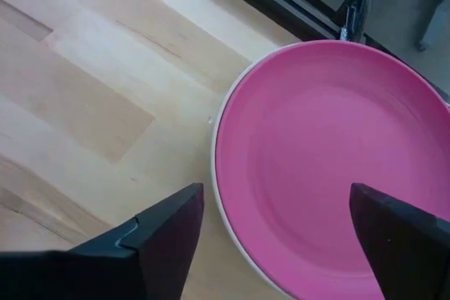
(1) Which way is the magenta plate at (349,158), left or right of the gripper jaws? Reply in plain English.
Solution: The lateral correction needed for the magenta plate at (349,158) is to the right.
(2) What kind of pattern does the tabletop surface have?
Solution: Wood grain in joined strips
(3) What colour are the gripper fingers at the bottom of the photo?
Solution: Black
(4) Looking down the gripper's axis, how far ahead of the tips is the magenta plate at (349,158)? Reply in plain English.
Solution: Measured along the approach axis, the fingertips are short of the magenta plate at (349,158) by 10.2 cm.
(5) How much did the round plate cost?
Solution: Can't tell from the photo
